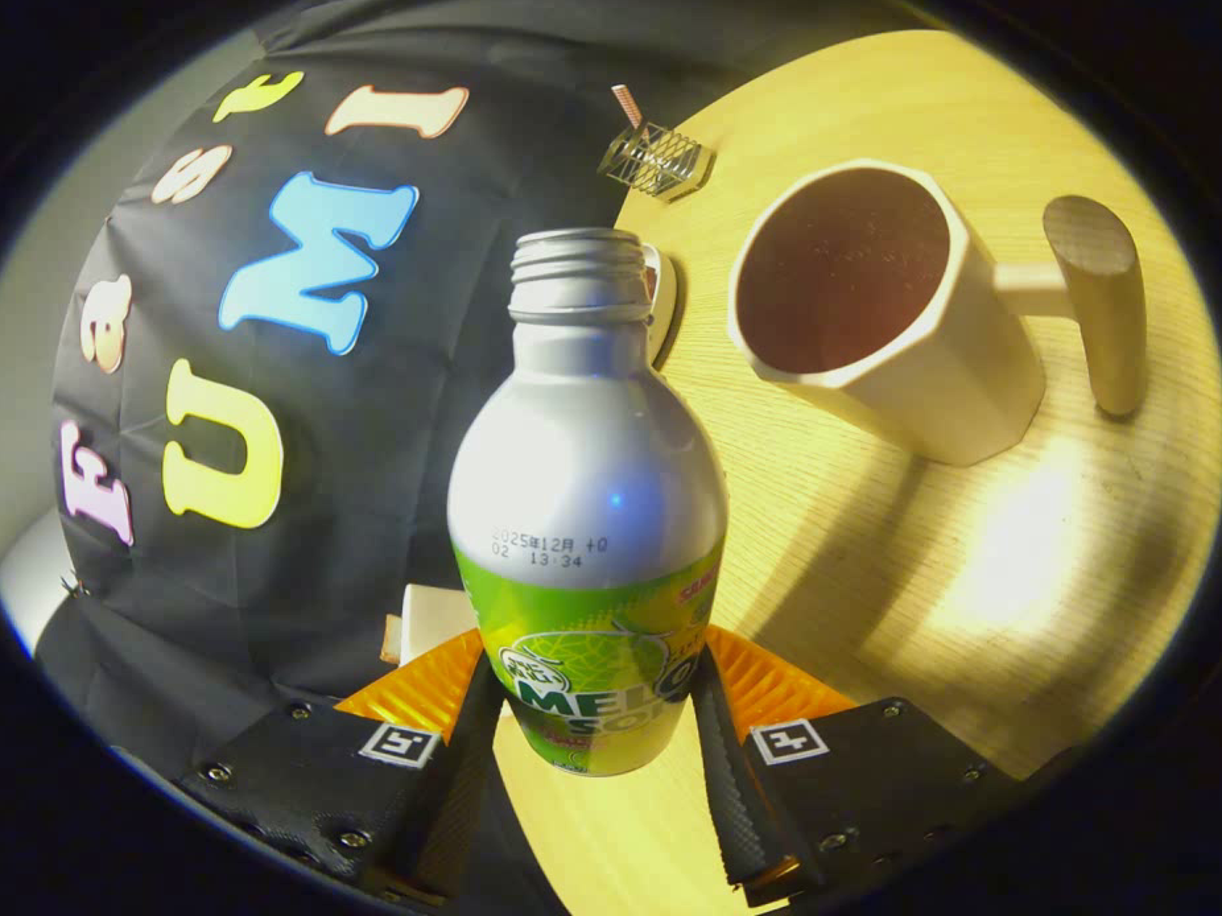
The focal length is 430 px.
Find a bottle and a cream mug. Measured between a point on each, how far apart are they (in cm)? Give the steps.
Bottle: at (589, 491), depth ≈ 7.5 cm
Cream mug: at (876, 306), depth ≈ 13.4 cm
Offset in the image plane ≈ 13.3 cm
Depth offset = 13.4 - 7.5 = 5.9 cm
Total distance = √(offset in the image plane² + depth offset²) = √(13.3² + 5.9²) = 14.5 cm
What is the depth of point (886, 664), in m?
0.14
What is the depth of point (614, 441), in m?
0.08
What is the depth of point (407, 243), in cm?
57.1
